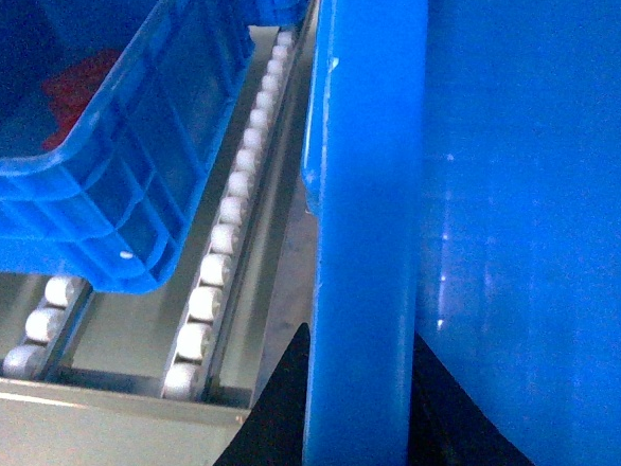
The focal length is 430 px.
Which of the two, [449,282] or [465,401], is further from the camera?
[449,282]

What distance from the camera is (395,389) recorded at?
6.6 cm

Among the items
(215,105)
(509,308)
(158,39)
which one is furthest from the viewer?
(215,105)

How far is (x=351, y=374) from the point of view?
0.214ft

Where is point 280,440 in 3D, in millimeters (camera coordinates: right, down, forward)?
(-5, 32, 64)

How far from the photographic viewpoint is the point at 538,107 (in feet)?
0.75

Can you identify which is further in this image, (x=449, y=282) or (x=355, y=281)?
(x=449, y=282)

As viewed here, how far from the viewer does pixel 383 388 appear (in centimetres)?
6.6

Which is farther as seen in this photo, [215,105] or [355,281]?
[215,105]

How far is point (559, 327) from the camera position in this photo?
0.685 feet

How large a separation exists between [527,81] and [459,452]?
22.3 cm

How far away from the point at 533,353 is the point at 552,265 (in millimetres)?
46

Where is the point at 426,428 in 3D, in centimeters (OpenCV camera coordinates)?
(2.0, 3.4, 7.3)

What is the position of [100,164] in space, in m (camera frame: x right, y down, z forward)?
(-0.143, -0.047, 0.293)

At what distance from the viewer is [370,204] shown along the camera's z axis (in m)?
0.07

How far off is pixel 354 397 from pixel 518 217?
0.624ft

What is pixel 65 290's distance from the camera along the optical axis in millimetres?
396

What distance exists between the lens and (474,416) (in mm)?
68

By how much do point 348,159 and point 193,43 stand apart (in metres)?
0.42

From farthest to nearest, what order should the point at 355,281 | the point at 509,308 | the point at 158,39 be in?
the point at 158,39 → the point at 509,308 → the point at 355,281

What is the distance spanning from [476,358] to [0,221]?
1.090ft

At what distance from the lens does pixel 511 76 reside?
0.23 meters

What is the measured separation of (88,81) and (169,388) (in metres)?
0.45
